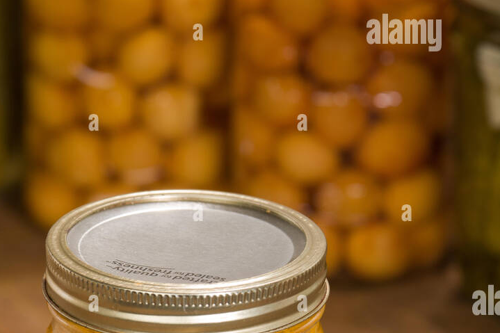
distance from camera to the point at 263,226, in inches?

Around 26.9 inches.

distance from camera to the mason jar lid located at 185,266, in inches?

Around 25.5 inches.

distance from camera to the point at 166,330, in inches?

Around 24.5 inches.

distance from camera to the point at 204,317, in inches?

Around 24.4 inches.

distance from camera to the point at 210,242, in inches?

Around 26.3 inches.

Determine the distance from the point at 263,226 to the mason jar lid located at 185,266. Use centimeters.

Around 4.6 centimeters.

